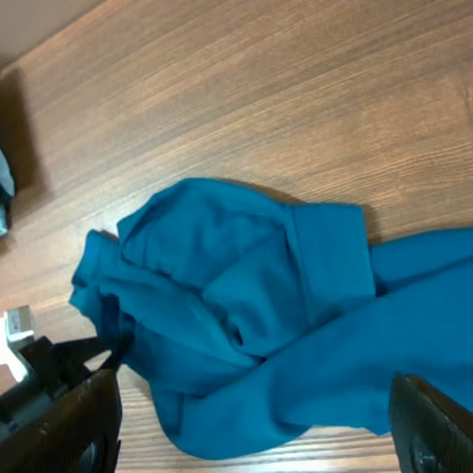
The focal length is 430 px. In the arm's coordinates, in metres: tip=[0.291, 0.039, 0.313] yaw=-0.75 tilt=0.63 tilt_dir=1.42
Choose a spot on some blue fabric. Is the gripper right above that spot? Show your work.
Blue fabric: pixel (277, 314)
Spot straight below the gripper: (397, 302)
Offset right in the picture ≈ -0.116 m
Offset up in the picture ≈ -0.016 m
Picture right, in the arm's axes = (cos(yaw), sin(yaw)) = (cos(-0.75), sin(-0.75)) = (0.732, -0.682)
Picture up, in the arm's axes = (-sin(yaw), cos(yaw)) = (0.682, 0.732)
Move = offset right × picture right + offset up × picture up = -0.116 × (0.732, -0.682) + (-0.016) × (0.682, 0.732) = (-0.096, 0.067) m
New position = tip + move = (0.291, 0.039) + (-0.096, 0.067) = (0.195, 0.106) m
Distance to move = √((-0.096)² + 0.067²) = 0.117 m
Lined up (within 0.02 m)? 0.117 ≥ 0.02, so no
